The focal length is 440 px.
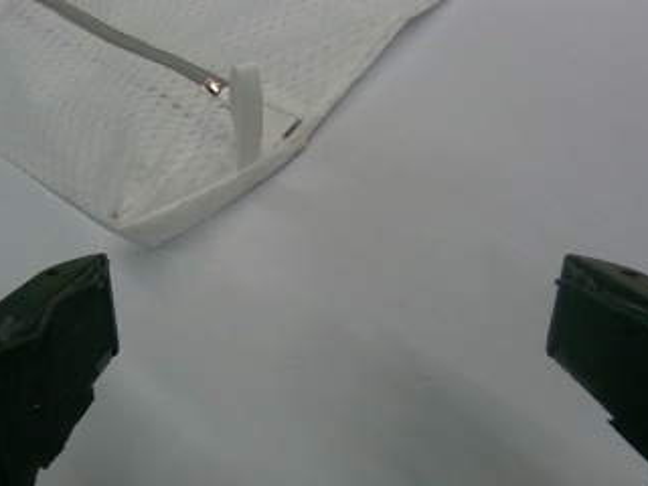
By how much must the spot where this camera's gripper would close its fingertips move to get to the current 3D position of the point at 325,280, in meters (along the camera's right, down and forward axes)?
(-0.001, 0.007, 0.045)

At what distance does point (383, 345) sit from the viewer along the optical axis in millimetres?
147

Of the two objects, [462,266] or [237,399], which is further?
[462,266]

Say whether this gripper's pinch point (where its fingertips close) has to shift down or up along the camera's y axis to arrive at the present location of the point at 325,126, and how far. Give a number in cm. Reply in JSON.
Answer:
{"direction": "up", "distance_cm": 5.7}

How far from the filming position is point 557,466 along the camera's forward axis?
13.0 centimetres

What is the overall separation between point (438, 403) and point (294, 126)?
0.402 ft

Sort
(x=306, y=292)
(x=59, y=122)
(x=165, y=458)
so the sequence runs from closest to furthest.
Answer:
(x=165, y=458), (x=306, y=292), (x=59, y=122)

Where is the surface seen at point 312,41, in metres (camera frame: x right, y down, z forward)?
(-0.006, -0.100, 0.219)

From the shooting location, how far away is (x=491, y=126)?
19.1cm

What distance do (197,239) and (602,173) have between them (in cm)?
15.9

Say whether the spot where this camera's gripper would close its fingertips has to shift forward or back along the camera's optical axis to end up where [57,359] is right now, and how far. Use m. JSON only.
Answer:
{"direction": "back", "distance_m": 0.045}

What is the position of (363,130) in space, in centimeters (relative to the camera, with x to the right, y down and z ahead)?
(1.7, -4.8, 19.1)

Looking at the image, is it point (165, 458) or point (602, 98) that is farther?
point (602, 98)

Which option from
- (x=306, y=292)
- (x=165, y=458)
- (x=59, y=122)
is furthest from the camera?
(x=59, y=122)

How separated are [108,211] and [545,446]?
0.171 meters

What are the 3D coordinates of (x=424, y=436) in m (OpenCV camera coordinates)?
(0.030, 0.058, 0.133)

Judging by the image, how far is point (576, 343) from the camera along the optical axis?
84 millimetres

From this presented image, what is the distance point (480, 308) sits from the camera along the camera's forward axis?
15.3cm

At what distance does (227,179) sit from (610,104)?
0.544ft

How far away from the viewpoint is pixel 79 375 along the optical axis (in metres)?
0.073

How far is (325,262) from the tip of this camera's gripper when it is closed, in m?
0.048

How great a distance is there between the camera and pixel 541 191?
0.575ft

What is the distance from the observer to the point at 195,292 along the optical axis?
0.509 feet

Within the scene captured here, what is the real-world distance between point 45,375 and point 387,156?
149 millimetres

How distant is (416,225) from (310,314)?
53 mm

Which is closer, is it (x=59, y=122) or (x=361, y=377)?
(x=361, y=377)

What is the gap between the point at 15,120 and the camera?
196 millimetres
